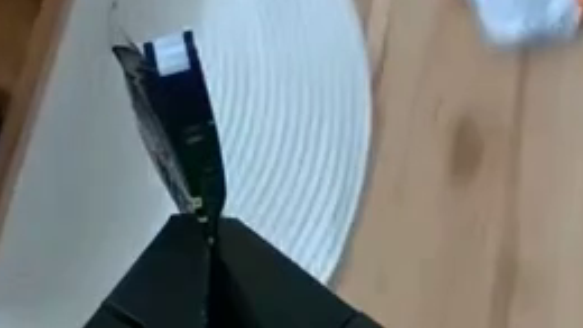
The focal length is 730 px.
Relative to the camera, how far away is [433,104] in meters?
0.410

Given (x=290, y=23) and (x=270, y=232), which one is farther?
(x=290, y=23)

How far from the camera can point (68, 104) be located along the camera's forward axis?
1.090 ft

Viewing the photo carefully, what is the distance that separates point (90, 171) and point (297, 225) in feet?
0.333

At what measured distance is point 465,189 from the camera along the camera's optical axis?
0.399 m

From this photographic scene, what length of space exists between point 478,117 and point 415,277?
101 mm

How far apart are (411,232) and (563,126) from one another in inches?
4.73

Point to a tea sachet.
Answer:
(171, 115)

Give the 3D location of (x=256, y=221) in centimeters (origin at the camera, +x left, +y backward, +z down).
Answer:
(1.8, -34.9, 2.7)

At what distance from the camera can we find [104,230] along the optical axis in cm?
32.1

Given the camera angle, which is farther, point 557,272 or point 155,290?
point 557,272

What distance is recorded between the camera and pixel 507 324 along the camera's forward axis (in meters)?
0.381

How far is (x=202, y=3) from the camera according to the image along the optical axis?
14.82 inches

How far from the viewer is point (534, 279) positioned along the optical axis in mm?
395

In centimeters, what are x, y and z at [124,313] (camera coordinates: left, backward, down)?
(1.7, -7.3, 1.5)

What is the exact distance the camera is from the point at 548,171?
0.422 m

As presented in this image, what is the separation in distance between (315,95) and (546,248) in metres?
0.142

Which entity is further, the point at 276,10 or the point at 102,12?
the point at 276,10
